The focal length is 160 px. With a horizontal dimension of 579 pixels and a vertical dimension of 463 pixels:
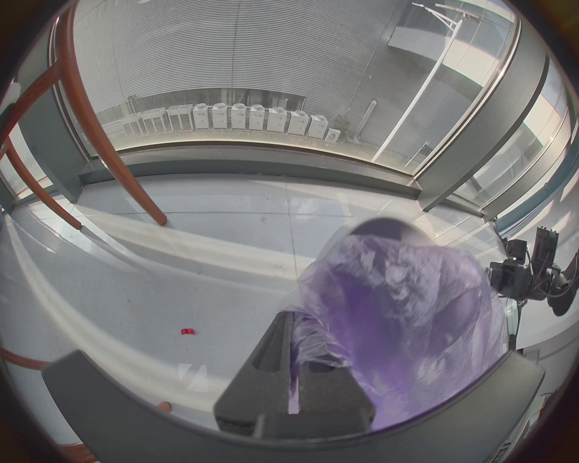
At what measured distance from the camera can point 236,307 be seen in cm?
28.2

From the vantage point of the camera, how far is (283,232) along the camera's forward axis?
0.379m

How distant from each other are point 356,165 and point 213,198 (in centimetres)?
47.8

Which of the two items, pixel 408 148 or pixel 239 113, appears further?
pixel 408 148

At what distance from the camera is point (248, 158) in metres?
0.406

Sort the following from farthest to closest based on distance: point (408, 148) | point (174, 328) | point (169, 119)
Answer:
point (408, 148) → point (169, 119) → point (174, 328)

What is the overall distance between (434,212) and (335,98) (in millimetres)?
730

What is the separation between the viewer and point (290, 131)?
417 mm

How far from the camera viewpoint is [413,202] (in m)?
0.601

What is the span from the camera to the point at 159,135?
1.100ft

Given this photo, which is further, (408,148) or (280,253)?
(408,148)

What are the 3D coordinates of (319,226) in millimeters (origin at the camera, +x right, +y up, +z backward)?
(80, 15, -414)

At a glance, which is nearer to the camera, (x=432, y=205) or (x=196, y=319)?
(x=196, y=319)

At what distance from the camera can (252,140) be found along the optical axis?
0.425 m

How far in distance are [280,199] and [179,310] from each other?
35.6cm

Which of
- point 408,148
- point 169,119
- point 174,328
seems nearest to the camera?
point 174,328

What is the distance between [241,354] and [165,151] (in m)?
0.557

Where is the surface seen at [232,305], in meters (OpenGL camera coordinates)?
(-0.112, -0.145, -0.282)

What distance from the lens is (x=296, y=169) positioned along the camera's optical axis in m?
0.451

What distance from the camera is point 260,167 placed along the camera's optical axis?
42.8 centimetres

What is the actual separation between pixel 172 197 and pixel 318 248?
0.405m

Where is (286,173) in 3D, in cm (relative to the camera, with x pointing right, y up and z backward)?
(-1.0, 17.8, -45.7)

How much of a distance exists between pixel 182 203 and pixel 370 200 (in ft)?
1.921
